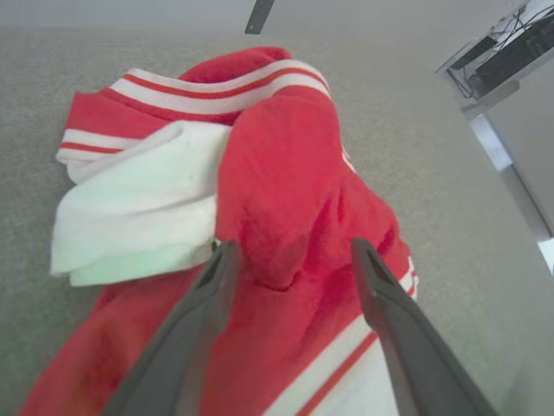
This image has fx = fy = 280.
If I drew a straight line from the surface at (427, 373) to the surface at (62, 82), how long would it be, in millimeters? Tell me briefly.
Between the surface at (427, 373) and the surface at (62, 82), the distance is 221 mm.
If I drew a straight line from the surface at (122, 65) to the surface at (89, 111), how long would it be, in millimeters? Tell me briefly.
Between the surface at (122, 65) and the surface at (89, 111), the distance is 53 mm.
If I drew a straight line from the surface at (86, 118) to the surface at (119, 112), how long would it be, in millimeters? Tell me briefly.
Between the surface at (86, 118) and the surface at (119, 112), the distance is 17 mm.
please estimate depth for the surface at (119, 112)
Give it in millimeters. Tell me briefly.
The distance from the camera to the surface at (119, 112) is 156 mm.
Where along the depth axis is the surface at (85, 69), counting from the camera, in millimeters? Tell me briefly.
Relative to the camera, the surface at (85, 69) sits at a depth of 177 mm.
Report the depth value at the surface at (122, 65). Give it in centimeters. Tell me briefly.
The surface at (122, 65) appears at a camera distance of 18.8 cm.
